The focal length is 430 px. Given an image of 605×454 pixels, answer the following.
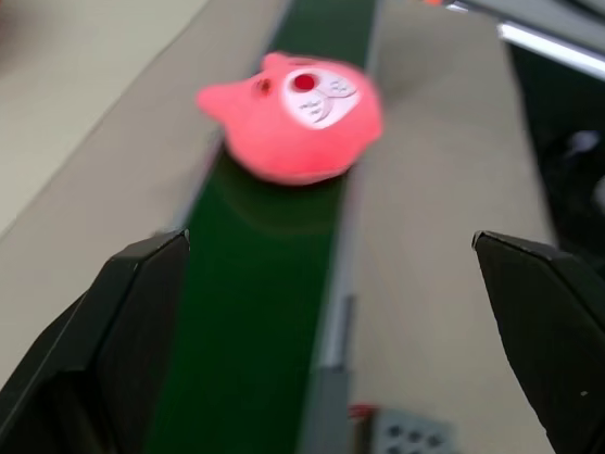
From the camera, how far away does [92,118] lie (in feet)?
1.058

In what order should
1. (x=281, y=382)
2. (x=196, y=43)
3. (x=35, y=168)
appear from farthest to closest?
(x=196, y=43) > (x=35, y=168) > (x=281, y=382)

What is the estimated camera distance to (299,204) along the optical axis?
21.8 centimetres

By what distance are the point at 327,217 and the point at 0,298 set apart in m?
0.180

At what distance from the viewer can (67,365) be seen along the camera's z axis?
0.058 metres

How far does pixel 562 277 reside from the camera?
74 mm

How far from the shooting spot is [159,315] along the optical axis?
0.081 m

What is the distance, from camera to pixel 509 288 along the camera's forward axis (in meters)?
0.090

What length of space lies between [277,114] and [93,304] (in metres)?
0.157

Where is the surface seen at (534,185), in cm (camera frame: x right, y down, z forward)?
(19.7, -3.6, 36.3)

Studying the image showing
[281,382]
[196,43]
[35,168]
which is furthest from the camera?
[196,43]

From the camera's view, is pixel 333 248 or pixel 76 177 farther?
pixel 76 177

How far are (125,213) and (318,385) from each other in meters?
0.176

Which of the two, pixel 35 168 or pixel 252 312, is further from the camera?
pixel 35 168

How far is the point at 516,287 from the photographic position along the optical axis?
0.087m

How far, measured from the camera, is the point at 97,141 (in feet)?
1.013

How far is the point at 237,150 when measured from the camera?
0.214m

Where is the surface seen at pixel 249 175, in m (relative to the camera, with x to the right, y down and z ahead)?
(-0.028, -0.027, 0.226)

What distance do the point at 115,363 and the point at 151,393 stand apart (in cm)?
1.5

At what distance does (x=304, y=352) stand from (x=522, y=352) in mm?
100

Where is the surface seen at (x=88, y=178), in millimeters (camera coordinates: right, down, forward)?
(-145, -33, 286)

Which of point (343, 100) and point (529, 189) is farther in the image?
point (529, 189)

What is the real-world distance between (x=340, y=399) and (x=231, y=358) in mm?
44
